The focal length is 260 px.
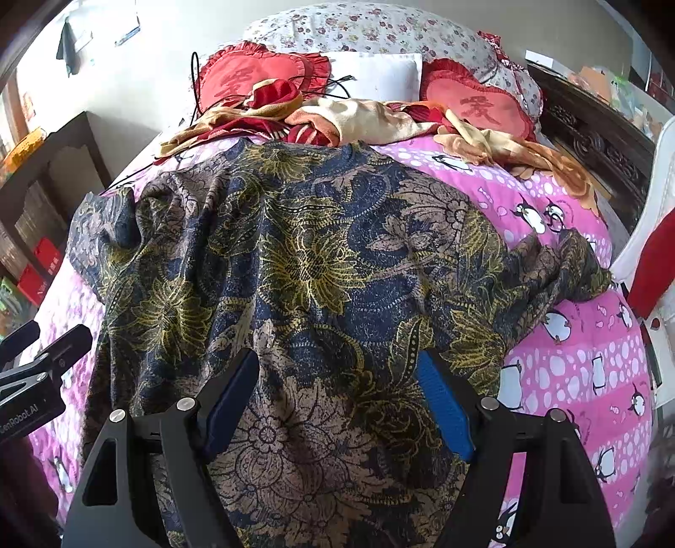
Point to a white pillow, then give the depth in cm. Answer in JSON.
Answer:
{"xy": [380, 76], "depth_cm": 53.5}

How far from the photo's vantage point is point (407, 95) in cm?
57.8

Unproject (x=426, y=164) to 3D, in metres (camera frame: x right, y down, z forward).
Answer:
(0.107, -0.144, 0.278)

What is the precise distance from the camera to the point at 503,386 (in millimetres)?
170

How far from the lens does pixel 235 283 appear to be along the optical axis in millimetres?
207

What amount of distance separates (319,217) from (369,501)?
0.768 feet

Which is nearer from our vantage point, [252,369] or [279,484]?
[252,369]

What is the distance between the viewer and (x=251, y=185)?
0.24 meters

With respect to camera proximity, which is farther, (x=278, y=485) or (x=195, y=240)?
(x=195, y=240)

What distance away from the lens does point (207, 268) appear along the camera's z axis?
0.21 meters

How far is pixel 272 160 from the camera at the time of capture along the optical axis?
0.25 m

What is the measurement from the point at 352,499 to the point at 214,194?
0.29 meters

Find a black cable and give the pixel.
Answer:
[197, 85]

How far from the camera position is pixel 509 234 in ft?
0.78

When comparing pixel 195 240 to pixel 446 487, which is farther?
pixel 195 240

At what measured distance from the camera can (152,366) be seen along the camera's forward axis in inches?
6.52

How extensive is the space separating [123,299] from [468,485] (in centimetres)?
28.4

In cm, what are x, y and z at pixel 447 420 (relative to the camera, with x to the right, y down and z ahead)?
(3.8, 4.7, 7.5)

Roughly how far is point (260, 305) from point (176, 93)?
55.09 inches
